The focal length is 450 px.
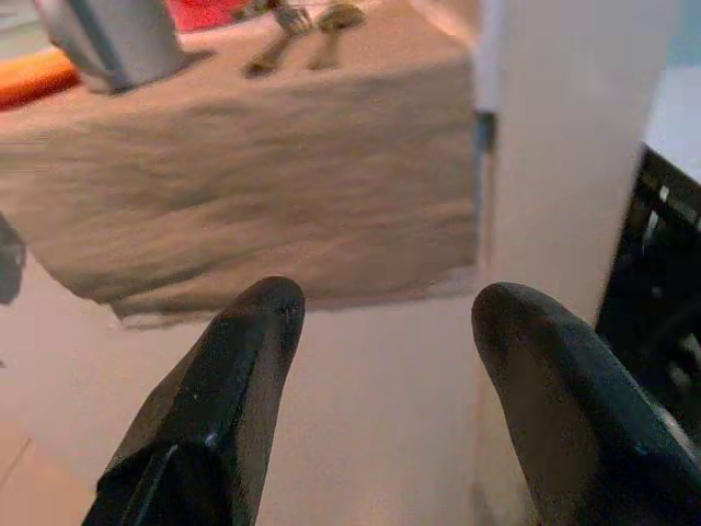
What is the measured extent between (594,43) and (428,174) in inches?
4.33

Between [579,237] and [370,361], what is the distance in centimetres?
20.9

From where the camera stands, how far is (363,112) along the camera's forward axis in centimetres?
25.8

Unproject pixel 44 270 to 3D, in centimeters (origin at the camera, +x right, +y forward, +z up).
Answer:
(-24.9, 35.7, -0.7)

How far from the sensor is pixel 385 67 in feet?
0.802

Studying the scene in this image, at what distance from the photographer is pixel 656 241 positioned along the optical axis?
1.144ft

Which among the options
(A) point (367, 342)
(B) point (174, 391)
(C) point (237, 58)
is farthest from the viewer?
(A) point (367, 342)

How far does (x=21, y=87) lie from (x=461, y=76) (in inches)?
11.95

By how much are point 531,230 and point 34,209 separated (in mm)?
336

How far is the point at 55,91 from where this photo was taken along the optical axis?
327 millimetres

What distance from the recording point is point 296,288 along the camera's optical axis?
0.107 m

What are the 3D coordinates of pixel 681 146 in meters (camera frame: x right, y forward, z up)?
(0.211, 0.293, 0.075)

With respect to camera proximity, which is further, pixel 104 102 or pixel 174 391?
pixel 104 102

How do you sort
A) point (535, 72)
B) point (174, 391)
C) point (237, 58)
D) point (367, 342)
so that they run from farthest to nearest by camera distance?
point (367, 342)
point (237, 58)
point (535, 72)
point (174, 391)

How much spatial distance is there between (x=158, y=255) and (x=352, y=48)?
0.194m

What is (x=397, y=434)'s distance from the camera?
20.09 inches

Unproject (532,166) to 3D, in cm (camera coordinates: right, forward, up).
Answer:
(11.1, 28.3, 6.0)

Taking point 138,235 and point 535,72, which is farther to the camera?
point 138,235

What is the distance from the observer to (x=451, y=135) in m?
0.266

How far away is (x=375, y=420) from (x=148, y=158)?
0.351 meters

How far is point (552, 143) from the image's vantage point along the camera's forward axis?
27.3cm

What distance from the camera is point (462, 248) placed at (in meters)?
0.325

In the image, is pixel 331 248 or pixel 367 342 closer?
pixel 331 248
